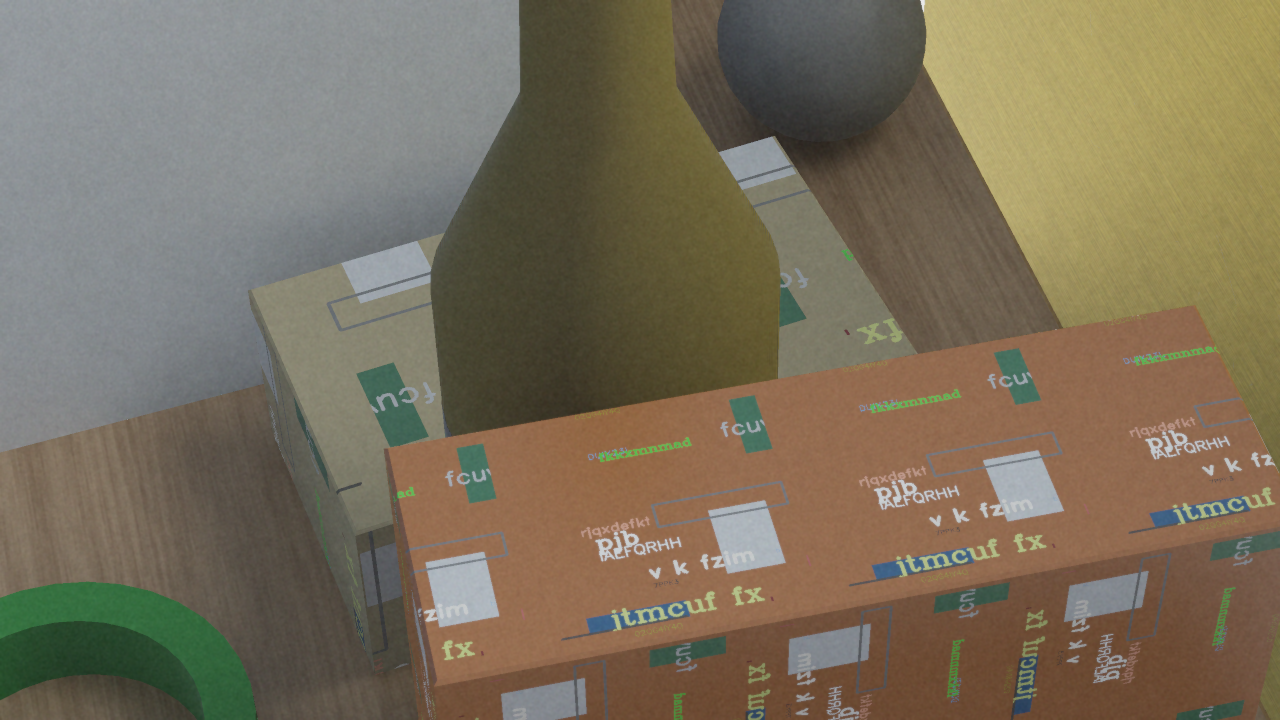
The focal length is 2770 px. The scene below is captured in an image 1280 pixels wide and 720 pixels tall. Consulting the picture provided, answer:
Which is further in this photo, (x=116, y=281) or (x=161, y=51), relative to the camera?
(x=116, y=281)

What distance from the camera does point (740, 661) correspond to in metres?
0.514

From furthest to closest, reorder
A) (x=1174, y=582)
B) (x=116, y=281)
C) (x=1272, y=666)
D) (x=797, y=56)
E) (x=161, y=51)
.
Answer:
(x=1272, y=666), (x=797, y=56), (x=116, y=281), (x=161, y=51), (x=1174, y=582)

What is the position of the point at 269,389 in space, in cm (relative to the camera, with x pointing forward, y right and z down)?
(79.5, -10.6, 0.8)

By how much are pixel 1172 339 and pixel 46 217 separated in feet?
1.117

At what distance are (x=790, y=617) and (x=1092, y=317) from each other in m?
0.959

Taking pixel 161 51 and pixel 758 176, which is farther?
pixel 758 176

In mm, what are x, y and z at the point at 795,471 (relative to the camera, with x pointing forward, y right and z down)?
(531, 30, 21)

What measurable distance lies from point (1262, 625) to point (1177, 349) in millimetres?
57

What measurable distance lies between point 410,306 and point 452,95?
2.40 inches

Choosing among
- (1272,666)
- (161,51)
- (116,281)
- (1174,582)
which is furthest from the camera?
(1272,666)

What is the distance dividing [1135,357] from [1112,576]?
0.051m

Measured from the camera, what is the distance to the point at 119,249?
0.776m

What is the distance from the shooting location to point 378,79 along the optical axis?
2.508 ft

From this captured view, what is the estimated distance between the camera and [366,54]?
0.757m

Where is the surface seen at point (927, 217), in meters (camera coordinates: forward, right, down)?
(0.877, 0.091, -0.045)

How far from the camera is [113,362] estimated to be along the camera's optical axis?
0.806 meters

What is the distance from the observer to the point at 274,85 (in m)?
0.754

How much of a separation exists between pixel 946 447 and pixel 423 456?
101 mm

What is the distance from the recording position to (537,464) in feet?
1.751

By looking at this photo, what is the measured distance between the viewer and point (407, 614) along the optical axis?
0.564 meters

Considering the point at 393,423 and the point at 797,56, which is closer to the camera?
the point at 393,423

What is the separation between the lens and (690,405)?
0.543 metres
